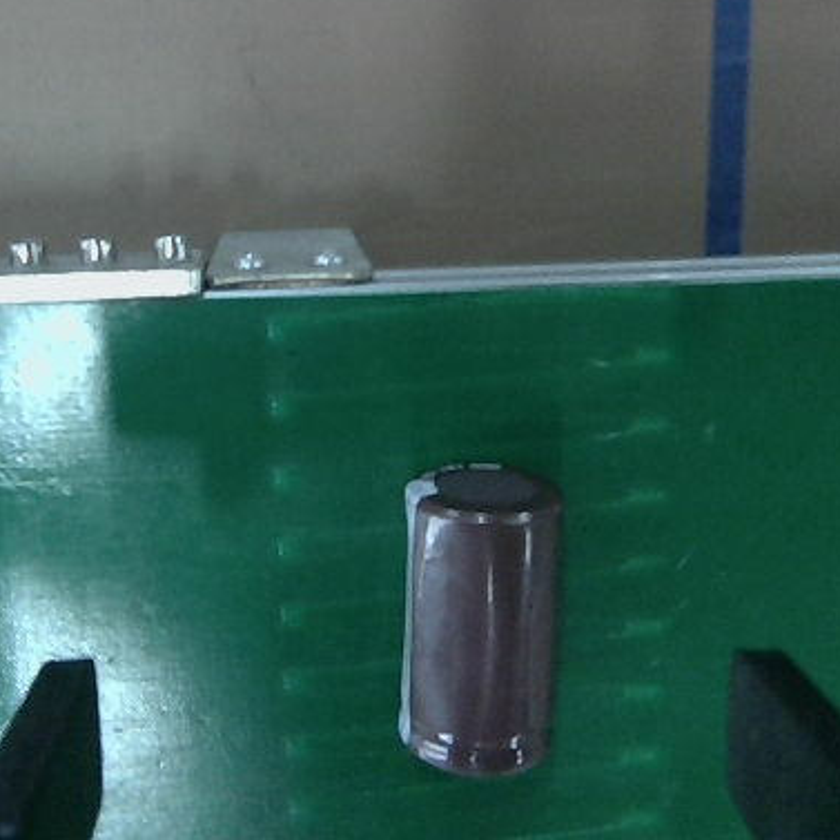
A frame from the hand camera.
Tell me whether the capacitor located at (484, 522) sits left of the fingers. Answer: No
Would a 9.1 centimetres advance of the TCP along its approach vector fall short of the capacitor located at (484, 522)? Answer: No
